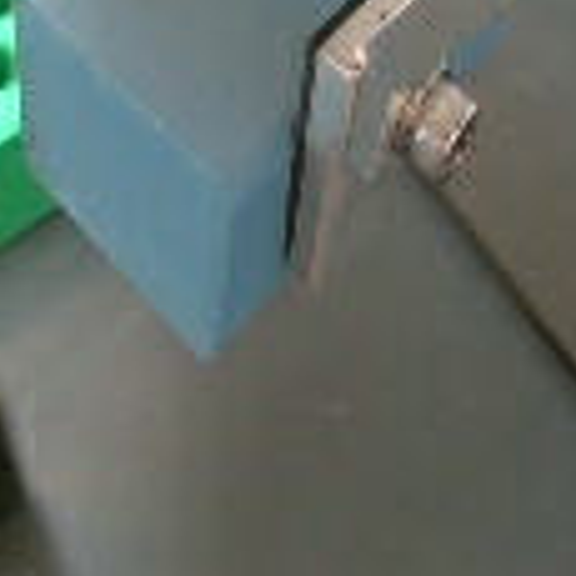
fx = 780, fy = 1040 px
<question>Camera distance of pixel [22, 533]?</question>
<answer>28.3 cm</answer>
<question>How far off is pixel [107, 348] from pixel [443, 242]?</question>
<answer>15.5 cm</answer>
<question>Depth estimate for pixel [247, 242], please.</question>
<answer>12.0 cm</answer>
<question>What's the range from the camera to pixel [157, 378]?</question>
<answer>32.2 cm</answer>
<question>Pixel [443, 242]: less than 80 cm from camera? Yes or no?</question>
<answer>yes</answer>
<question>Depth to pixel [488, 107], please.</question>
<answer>35.7 cm</answer>
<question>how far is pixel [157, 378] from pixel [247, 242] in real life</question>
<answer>21.1 cm</answer>
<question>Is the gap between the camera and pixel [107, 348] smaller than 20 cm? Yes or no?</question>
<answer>no</answer>
